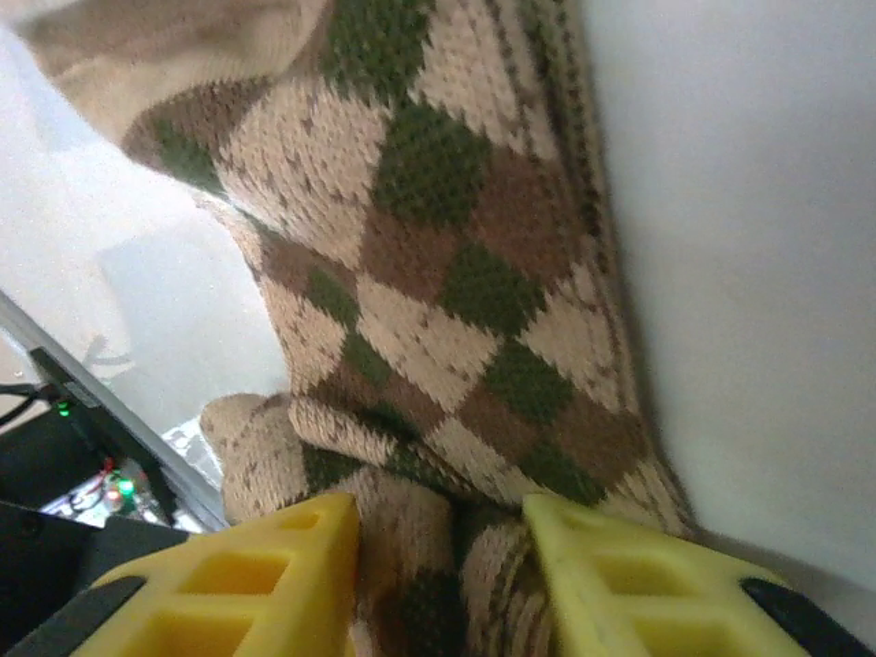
I need the distance between the fingertips and the brown-tan diamond-patterned sock. Report lengths in m. Answer in JSON.

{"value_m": 0.062}

